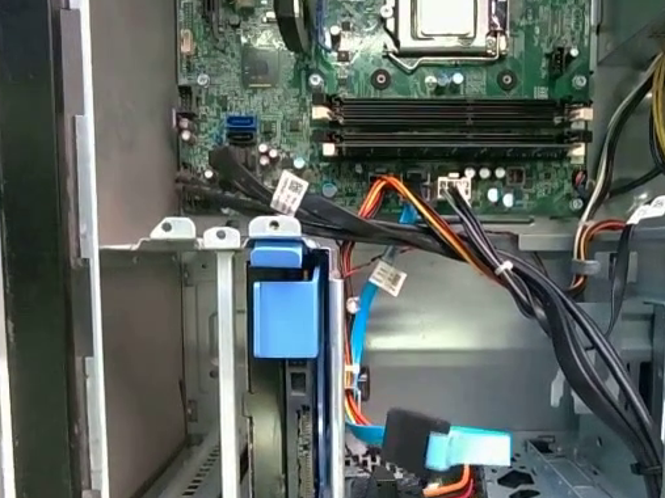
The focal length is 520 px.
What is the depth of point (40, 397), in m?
0.160
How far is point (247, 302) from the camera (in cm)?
17.8
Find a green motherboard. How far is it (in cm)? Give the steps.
Location: (240, 70)
Opposite edges: (181, 96), (589, 96)
Size in pixels = 589 − 181 = 408 px
Real size ≈ 24.0 cm
Depth = focal length × real size ÷ size in pixels = 520 × 24.0 ÷ 408 = 30.6 cm
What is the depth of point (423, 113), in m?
0.302
